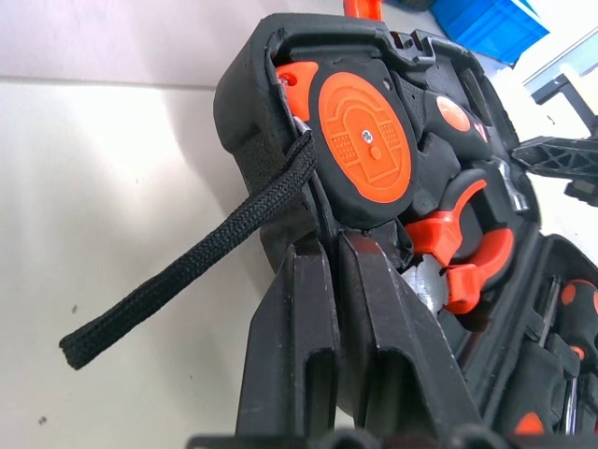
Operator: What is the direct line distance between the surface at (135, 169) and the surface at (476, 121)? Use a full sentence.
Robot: The real-world distance between the surface at (135, 169) and the surface at (476, 121) is approximately 19.1 cm.
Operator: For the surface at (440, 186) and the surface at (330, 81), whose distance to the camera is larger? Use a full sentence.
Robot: Of the surface at (440, 186) and the surface at (330, 81), the one sitting further away is the surface at (440, 186).
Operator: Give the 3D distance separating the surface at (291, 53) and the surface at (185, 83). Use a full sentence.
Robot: In the real scene, the surface at (291, 53) and the surface at (185, 83) are separated by 6.1 cm, point to point.
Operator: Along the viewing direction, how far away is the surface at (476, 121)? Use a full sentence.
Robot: From the viewpoint of this photo, the surface at (476, 121) is 21.7 cm away.
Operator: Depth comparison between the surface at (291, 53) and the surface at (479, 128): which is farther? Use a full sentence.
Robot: Checking the surface at (291, 53) against the surface at (479, 128), the farther from the camera turns out to be the surface at (479, 128).
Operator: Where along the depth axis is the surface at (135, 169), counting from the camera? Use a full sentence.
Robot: The distance between the lens and the surface at (135, 169) is 12.2 cm.
